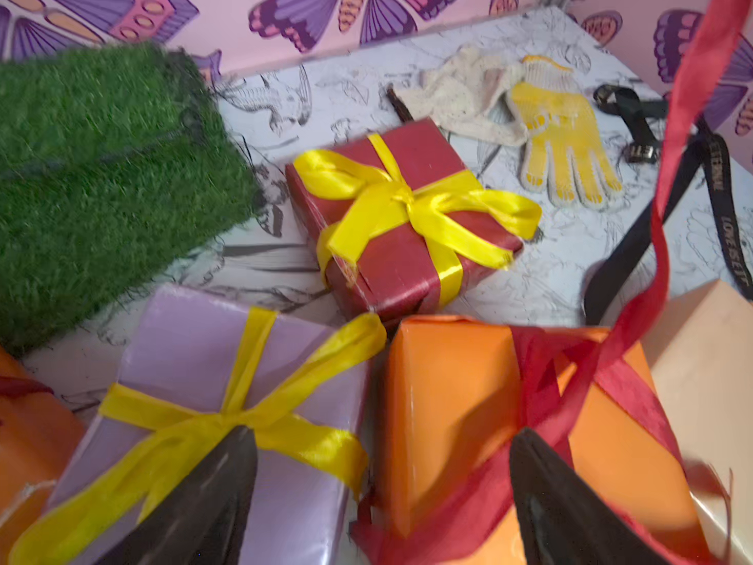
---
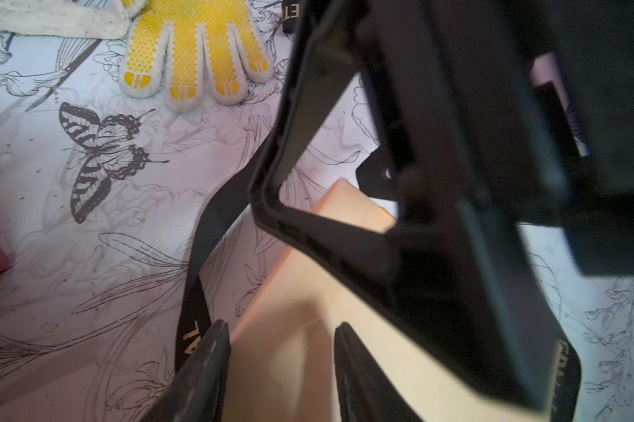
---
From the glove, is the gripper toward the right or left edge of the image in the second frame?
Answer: right
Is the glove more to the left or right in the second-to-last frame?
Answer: right
